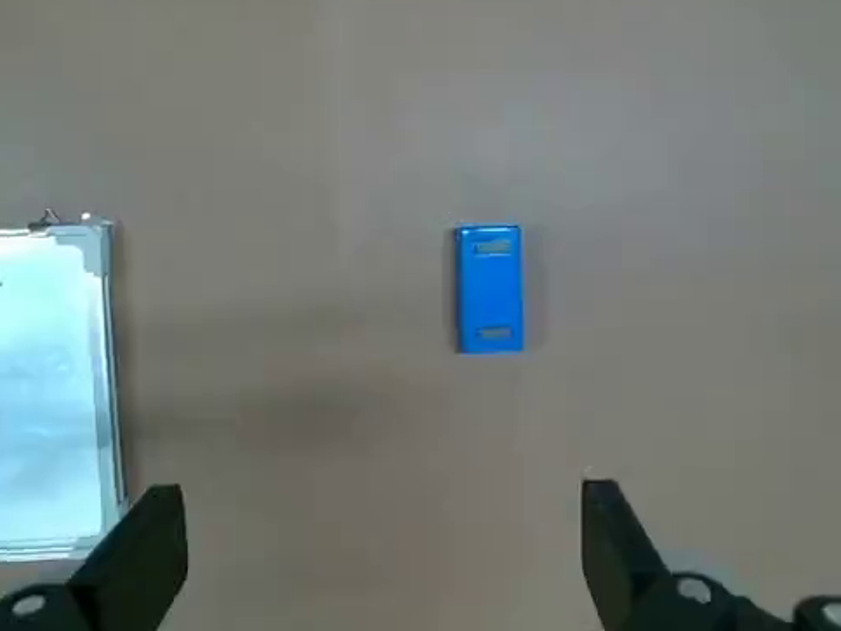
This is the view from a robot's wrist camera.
1. Quick check: the eraser wider than 10 centimetres? (Y/N)
N.
2. I want to know how far the board is from the camera. Use centimeters. Reply in plain English.
59.0 centimetres.
3. So how far is the eraser @ (489, 287) from the board @ (7, 352) (centimeters)? Reply in plain English.
Approximately 42.7 centimetres.
4. What is the longest measurement of the eraser (centimeters)? Reply in plain English.
It's 10.9 centimetres long.
